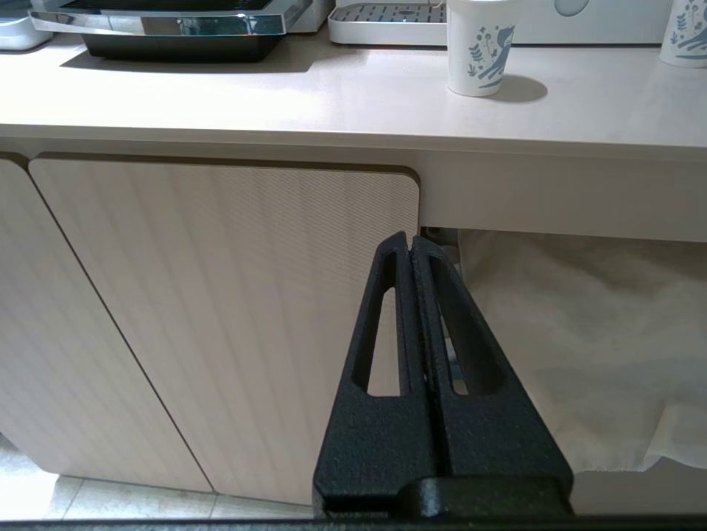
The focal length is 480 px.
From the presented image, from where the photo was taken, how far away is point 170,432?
2.878 feet

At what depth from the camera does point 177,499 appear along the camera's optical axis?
1.088 m

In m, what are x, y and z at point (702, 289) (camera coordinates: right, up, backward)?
(0.493, -0.034, -0.656)

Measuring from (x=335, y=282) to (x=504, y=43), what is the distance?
0.300 meters

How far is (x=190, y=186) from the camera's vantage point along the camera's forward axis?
491mm

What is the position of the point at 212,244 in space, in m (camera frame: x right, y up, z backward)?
(-0.157, 0.024, -0.542)

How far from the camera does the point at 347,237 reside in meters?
0.505

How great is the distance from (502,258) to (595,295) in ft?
0.480

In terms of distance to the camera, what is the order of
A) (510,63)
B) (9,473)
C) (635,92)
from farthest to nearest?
(9,473) → (510,63) → (635,92)

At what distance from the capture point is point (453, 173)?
0.449m

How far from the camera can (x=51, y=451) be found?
1.028m

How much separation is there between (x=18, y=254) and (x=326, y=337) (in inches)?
15.62

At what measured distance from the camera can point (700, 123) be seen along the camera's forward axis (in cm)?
42.2

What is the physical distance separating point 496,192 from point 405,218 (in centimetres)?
9.0

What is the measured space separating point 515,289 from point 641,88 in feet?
1.073

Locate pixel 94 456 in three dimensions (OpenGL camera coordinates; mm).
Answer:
(-541, -399, -1010)

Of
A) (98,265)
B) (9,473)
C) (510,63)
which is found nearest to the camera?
(510,63)

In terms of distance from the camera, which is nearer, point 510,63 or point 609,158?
point 609,158

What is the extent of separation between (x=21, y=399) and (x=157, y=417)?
0.266 meters

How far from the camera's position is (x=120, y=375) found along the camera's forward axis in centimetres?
76.9

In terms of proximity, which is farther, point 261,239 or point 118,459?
point 118,459

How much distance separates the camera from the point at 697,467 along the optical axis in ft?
2.401

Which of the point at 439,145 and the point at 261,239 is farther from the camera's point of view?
the point at 261,239
